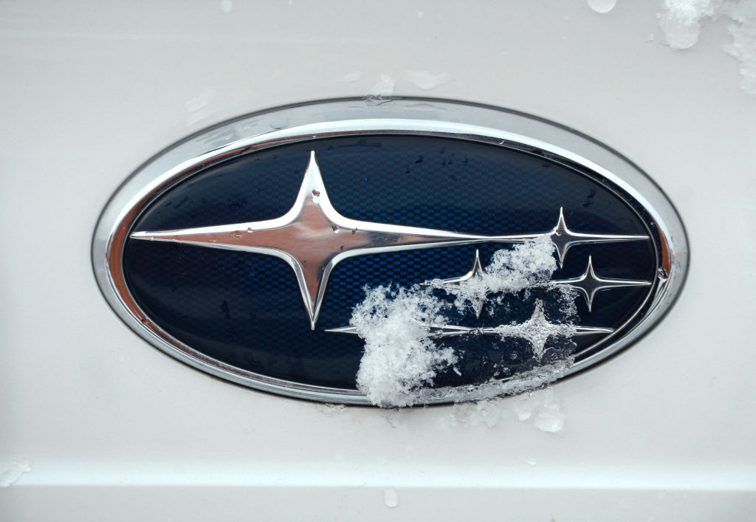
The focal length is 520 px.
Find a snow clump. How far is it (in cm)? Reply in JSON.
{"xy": [427, 314], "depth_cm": 12.4}
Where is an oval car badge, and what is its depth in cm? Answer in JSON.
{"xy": [391, 253], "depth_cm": 11.9}
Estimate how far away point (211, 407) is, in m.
0.128
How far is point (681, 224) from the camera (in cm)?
12.0
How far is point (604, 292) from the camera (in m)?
0.123
